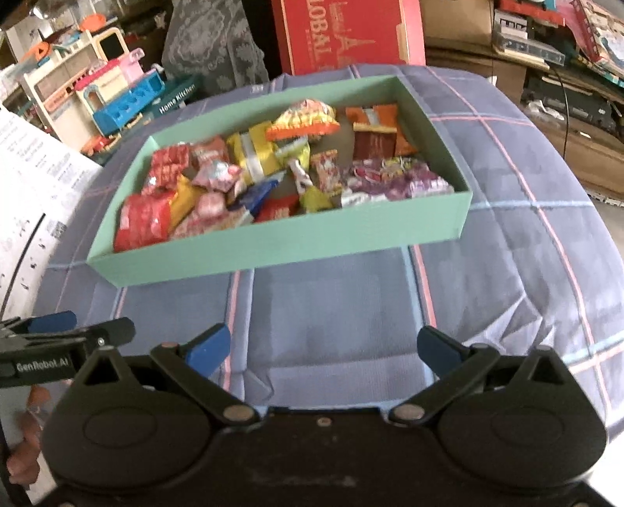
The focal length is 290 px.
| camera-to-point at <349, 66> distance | 48.4 centimeters |
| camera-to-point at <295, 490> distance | 3.6 centimeters |
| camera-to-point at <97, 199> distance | 40.3 centimeters |
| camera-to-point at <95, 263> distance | 23.6 centimeters |
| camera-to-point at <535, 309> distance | 18.6 centimeters |
